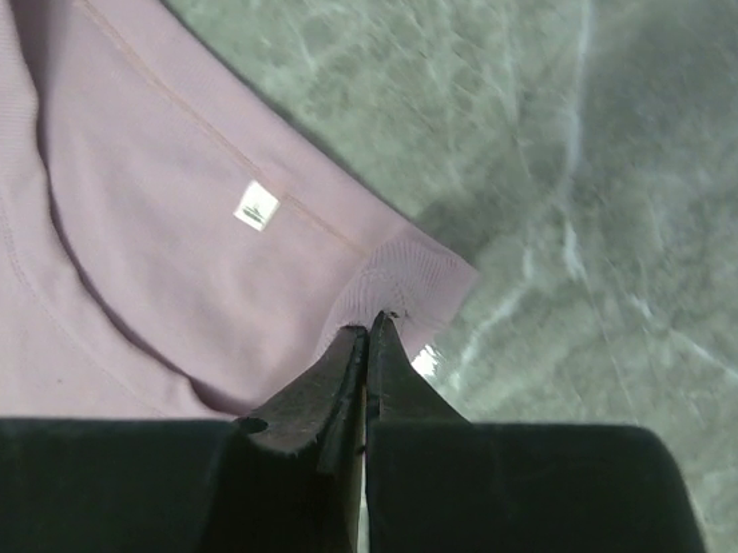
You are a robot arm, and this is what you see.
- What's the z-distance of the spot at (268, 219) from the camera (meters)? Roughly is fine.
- 0.20 m
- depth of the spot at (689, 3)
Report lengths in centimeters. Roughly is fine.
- 16 cm
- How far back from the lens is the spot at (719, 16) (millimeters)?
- 161 mm
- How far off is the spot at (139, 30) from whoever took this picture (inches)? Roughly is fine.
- 7 in
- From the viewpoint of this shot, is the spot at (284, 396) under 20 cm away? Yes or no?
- yes
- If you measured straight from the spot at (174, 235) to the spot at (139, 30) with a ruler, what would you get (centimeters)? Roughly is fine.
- 7 cm
